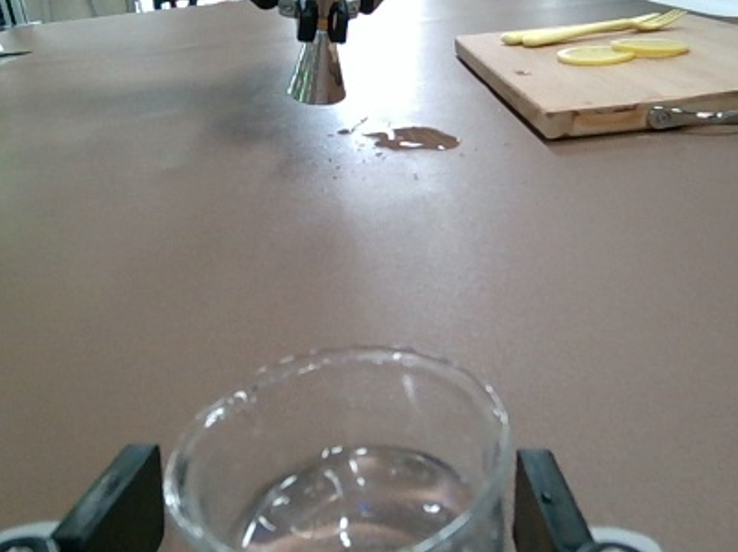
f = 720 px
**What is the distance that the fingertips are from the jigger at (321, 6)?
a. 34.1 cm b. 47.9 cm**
a

